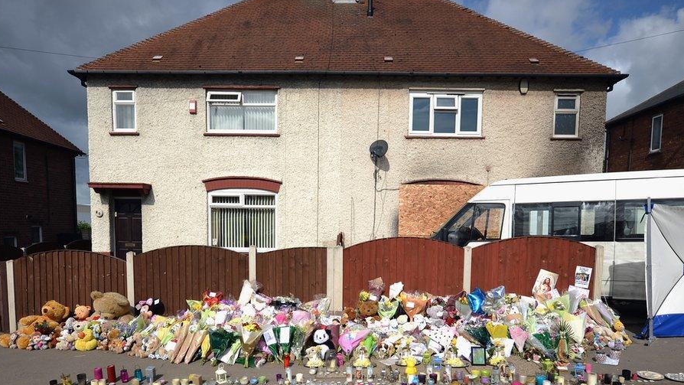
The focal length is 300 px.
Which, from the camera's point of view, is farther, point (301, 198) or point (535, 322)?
point (301, 198)

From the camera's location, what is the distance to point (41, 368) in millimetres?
3953

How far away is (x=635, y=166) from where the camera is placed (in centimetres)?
1256

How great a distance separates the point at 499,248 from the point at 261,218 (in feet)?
18.0

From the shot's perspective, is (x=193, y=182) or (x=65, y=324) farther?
(x=193, y=182)

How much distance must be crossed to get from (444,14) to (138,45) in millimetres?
9302

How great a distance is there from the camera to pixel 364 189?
25.2 feet

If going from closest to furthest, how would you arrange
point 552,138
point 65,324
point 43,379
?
1. point 43,379
2. point 65,324
3. point 552,138

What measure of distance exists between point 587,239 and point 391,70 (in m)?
5.49

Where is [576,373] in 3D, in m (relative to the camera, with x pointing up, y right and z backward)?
(-2.11, 2.73, -3.44)

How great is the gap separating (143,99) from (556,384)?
9.78m

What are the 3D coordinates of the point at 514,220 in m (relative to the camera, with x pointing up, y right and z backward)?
(-0.53, 3.27, -5.62)

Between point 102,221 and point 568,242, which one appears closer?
point 568,242

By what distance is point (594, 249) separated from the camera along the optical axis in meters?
4.87

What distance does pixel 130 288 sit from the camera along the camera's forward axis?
5228mm

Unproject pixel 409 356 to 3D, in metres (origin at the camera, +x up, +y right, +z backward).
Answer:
(-2.07, 0.86, -3.81)

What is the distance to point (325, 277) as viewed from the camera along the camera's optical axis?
5164 mm

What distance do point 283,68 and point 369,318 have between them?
6.19m

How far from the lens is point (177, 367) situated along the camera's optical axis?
389cm

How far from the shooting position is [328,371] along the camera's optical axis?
368 centimetres

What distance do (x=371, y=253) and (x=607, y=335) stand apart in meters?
3.57

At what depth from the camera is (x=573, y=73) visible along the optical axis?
23.9 feet

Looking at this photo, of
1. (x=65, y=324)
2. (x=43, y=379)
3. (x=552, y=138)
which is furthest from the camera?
(x=552, y=138)
